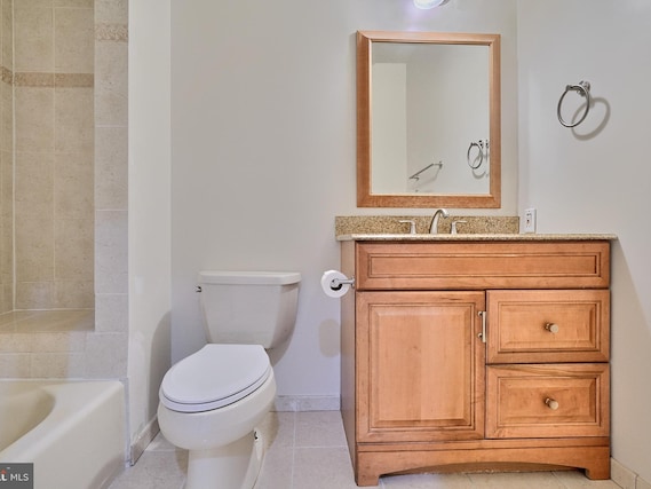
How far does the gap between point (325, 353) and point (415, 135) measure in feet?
3.90

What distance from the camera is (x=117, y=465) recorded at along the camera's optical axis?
3.87 ft

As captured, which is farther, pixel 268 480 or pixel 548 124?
pixel 548 124

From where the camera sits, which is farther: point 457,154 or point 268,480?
point 457,154

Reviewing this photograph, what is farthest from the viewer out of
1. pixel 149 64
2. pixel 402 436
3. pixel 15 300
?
pixel 15 300

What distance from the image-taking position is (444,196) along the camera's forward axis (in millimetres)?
1697

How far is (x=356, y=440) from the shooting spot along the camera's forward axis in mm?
1136

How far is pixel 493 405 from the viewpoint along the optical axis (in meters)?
1.14

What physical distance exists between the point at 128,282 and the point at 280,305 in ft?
1.96

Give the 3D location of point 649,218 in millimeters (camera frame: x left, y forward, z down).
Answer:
(-1019, 1057, -83)

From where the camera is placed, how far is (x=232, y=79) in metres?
1.64

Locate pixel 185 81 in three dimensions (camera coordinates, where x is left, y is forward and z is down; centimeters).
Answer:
(70, 163, -81)

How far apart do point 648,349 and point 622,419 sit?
0.89ft

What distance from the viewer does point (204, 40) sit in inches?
64.3

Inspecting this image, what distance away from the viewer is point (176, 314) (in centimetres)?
164

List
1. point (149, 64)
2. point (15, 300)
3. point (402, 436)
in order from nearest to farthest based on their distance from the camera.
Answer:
point (402, 436)
point (149, 64)
point (15, 300)

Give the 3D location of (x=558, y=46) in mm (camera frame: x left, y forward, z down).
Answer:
(-1009, 1446, -857)

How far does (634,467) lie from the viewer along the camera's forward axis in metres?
1.10

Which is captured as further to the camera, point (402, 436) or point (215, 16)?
point (215, 16)

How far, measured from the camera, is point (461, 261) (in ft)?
3.78

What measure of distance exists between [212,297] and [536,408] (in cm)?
129

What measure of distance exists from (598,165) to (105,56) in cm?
185

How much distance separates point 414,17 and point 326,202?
1042mm
